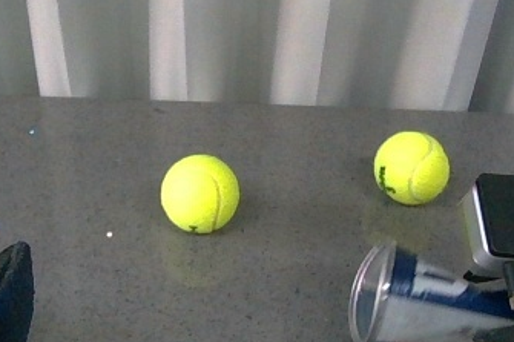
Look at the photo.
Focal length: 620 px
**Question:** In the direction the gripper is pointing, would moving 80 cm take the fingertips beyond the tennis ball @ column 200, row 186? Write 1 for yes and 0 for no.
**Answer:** 1

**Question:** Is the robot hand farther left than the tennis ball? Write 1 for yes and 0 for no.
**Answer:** 0

